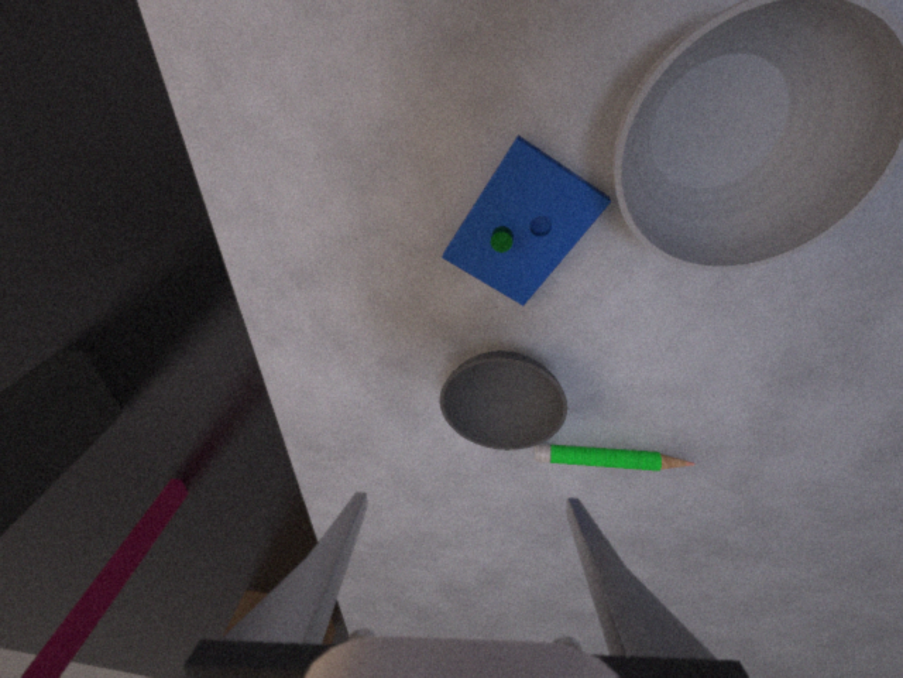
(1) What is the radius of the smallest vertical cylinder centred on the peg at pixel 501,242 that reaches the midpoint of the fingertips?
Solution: 0.008 m.
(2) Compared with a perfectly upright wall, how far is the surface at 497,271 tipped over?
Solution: 90 deg.
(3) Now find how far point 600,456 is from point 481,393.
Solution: 0.114 m.
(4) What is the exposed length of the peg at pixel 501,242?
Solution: 0.009 m.
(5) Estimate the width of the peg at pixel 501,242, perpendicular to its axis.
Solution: 0.013 m.
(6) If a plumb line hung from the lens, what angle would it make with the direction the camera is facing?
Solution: 38 deg.
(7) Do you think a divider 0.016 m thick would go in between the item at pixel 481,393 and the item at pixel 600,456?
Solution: Yes.
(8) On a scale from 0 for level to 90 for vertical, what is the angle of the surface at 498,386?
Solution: 0 deg.
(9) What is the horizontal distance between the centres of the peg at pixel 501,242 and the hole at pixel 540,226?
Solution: 0.024 m.
